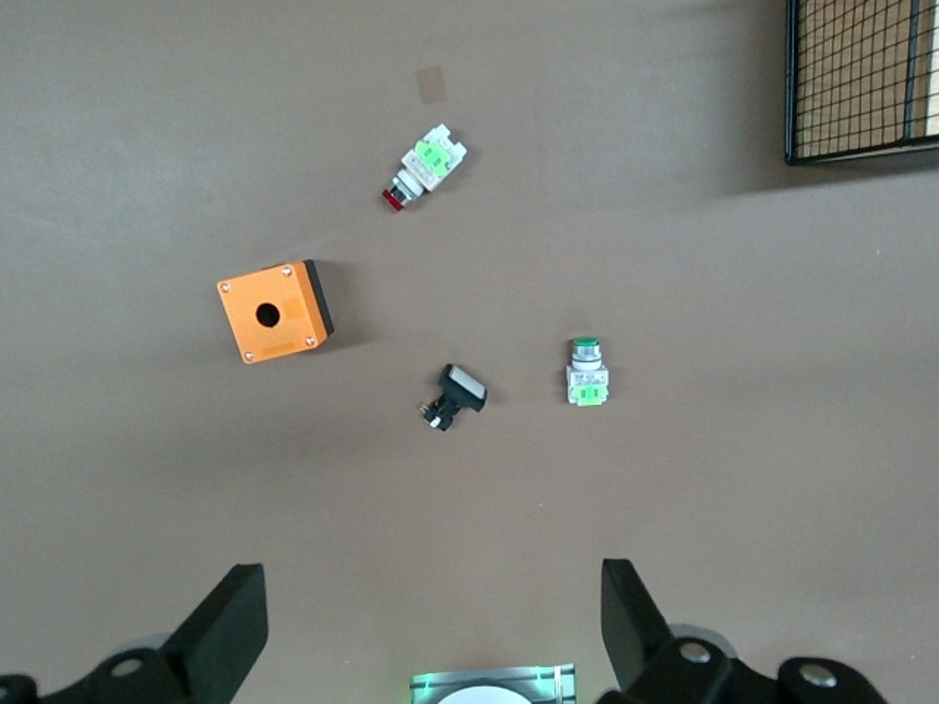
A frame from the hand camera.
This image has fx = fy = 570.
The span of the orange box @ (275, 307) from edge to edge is 8.5 cm.
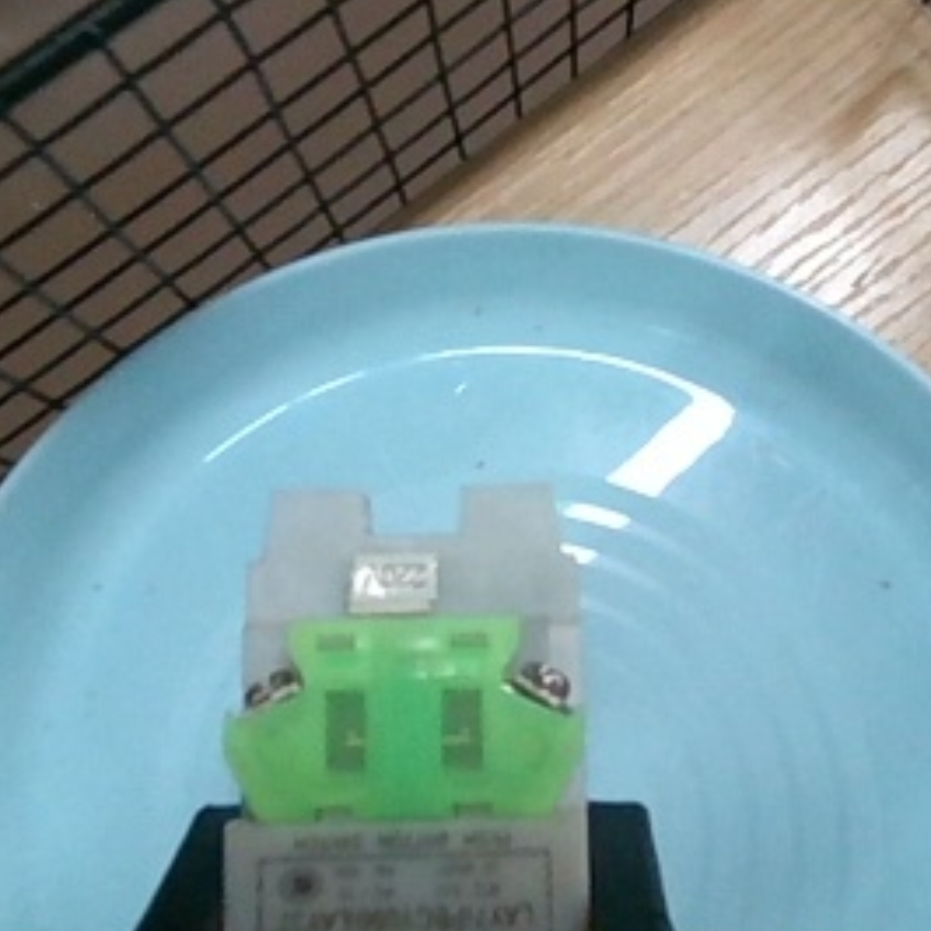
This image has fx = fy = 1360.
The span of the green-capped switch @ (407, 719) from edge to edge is 2.0 cm.
